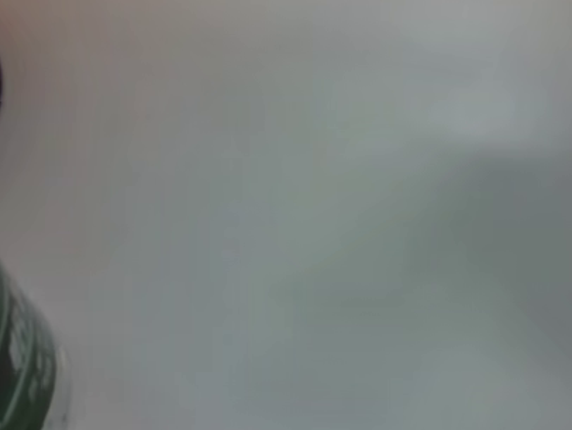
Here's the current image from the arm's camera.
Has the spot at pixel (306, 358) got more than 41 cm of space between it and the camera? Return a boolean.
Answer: false
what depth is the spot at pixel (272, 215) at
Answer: approximately 25.2 cm
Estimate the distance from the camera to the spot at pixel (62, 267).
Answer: approximately 24.5 cm
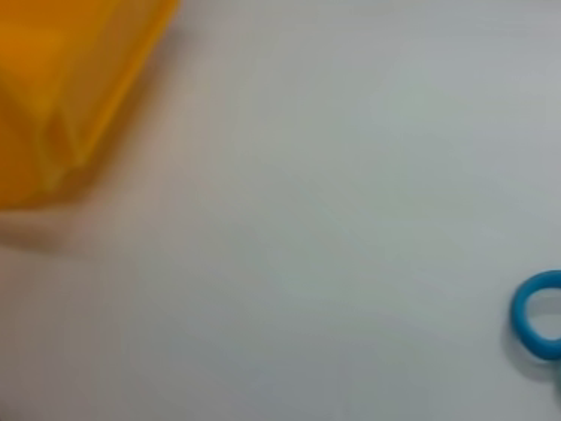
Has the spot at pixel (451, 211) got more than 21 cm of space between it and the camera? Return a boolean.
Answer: true
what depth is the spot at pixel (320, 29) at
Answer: approximately 40.4 cm
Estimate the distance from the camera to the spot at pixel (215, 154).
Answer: approximately 34.3 cm
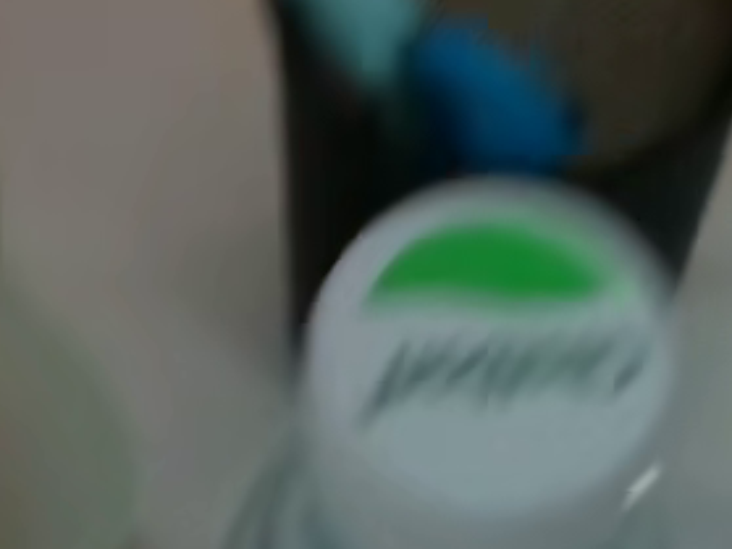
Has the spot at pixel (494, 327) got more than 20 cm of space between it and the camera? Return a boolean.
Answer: false
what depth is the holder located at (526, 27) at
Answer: approximately 31.6 cm
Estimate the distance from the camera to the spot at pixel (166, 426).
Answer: approximately 33.8 cm
